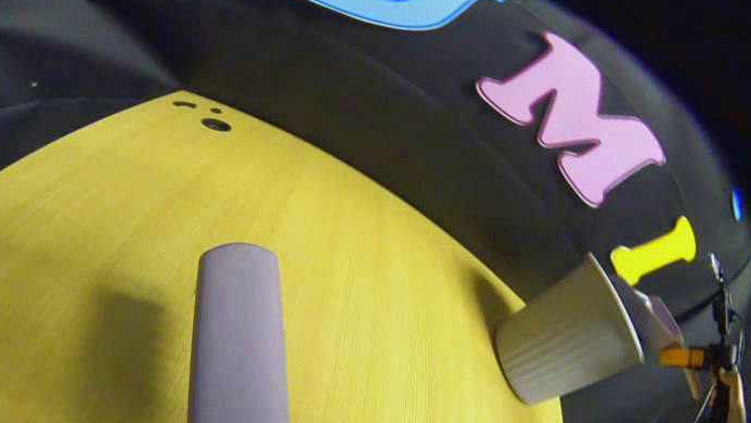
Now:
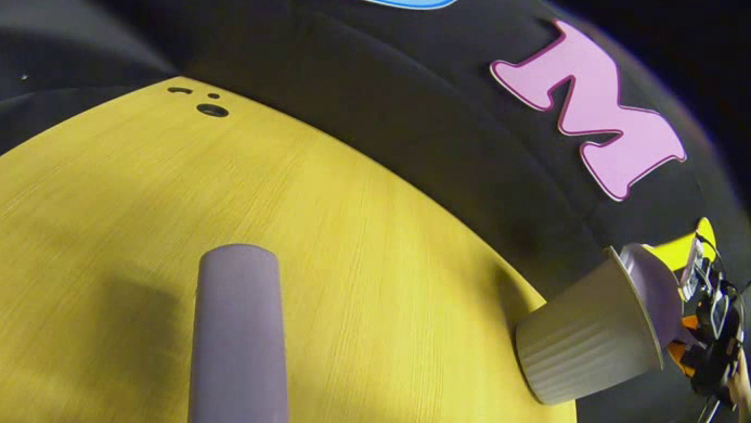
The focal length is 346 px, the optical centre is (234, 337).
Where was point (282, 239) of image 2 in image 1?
[285, 247]
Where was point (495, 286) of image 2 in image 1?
[477, 292]
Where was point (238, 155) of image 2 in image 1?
[241, 169]
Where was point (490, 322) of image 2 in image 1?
[473, 326]
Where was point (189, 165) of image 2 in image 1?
[197, 177]
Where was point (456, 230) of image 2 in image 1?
[441, 239]
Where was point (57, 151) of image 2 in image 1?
[72, 157]
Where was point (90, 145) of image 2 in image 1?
[103, 154]
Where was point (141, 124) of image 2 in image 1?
[149, 136]
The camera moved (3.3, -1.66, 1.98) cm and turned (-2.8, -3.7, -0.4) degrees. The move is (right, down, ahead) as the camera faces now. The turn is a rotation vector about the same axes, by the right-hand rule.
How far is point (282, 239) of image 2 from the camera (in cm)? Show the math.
Match in image 1: (285, 247)
Lens distortion: too large to triangulate
Depth by eye ≈ 34.3 cm
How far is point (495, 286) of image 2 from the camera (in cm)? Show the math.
Match in image 1: (477, 292)
Lens distortion: too large to triangulate
Depth by eye ≈ 48.9 cm
